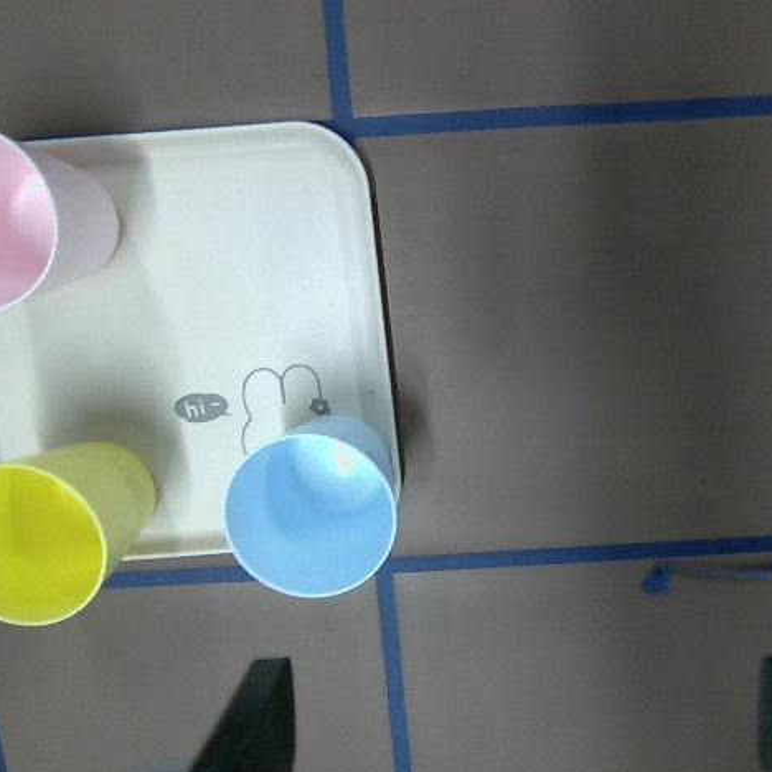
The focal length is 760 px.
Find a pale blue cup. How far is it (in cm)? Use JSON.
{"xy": [310, 503], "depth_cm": 41.4}
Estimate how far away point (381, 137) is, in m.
0.386
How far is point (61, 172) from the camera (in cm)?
33.6
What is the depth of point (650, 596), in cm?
44.0
